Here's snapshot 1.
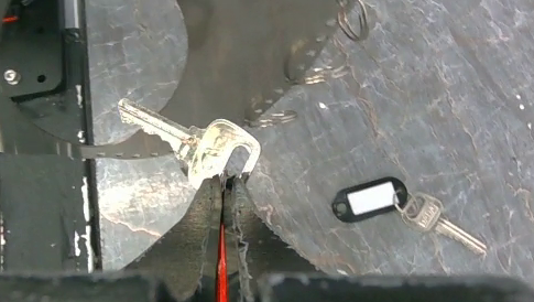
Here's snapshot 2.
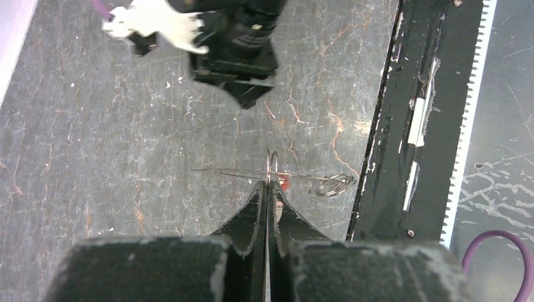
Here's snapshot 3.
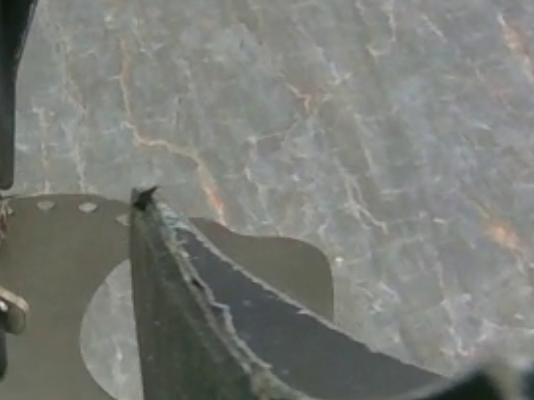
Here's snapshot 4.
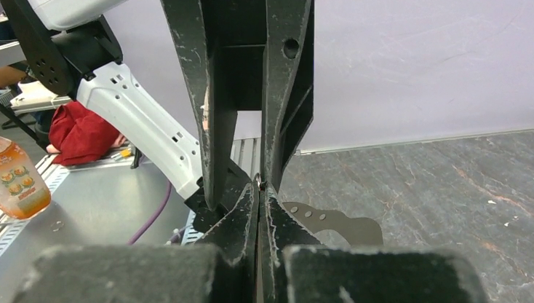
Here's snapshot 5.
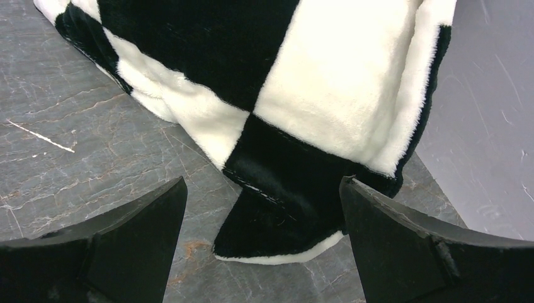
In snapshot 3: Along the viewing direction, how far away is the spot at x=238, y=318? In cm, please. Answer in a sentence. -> The distance from the camera to the spot at x=238, y=318 is 9.3 cm.
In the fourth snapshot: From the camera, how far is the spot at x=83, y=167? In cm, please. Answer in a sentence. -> The spot at x=83, y=167 has a depth from the camera of 75.2 cm.
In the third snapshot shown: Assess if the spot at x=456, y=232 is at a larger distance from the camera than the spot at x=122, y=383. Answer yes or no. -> yes
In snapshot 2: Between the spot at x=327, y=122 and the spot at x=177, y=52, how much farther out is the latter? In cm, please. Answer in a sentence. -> The difference in camera distance, the spot at x=177, y=52 minus the spot at x=327, y=122, is 6.4 cm.
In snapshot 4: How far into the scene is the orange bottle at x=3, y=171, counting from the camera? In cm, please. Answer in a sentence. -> The z-distance from the camera to the orange bottle at x=3, y=171 is 55.3 cm.
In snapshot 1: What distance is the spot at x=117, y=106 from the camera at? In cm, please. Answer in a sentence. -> The spot at x=117, y=106 lies at roughly 32.9 cm from the camera.
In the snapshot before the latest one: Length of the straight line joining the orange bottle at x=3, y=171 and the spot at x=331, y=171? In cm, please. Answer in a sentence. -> Going straight from the orange bottle at x=3, y=171 to the spot at x=331, y=171 covers 60.3 cm.
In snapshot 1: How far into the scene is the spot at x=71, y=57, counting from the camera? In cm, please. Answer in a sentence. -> The distance from the camera to the spot at x=71, y=57 is 33.7 cm.
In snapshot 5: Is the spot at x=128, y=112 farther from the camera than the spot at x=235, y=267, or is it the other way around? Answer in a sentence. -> Ranking the spot at x=128, y=112 and the spot at x=235, y=267 by depth, the farther comes out as the spot at x=128, y=112.
